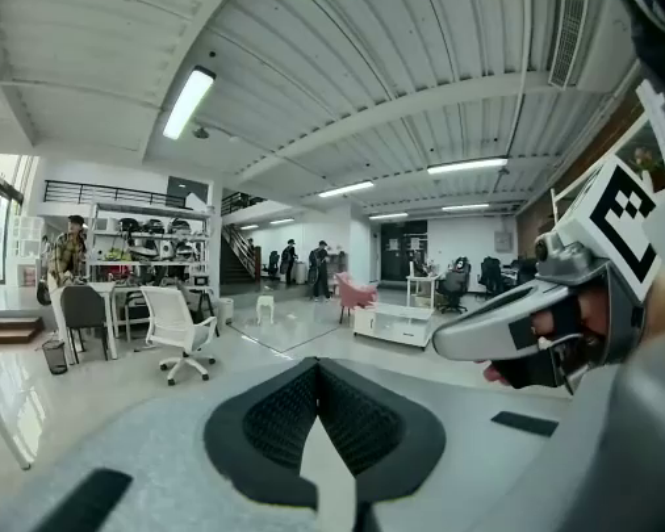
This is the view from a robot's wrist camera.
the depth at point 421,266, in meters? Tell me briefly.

The camera is separated from point 421,266 by 4.069 m.

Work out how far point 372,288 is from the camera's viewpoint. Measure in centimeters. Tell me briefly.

The estimated depth of point 372,288 from the camera is 339.8 cm.

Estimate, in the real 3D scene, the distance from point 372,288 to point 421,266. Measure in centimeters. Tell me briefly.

The distance from point 372,288 to point 421,266 is 142.1 cm.

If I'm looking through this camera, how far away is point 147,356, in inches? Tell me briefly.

Along the camera's viewing axis, point 147,356 is 60.5 in out.

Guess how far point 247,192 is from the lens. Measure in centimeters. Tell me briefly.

Seen from the camera, point 247,192 lies at a depth of 409.0 cm.

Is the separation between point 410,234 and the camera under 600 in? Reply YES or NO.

YES

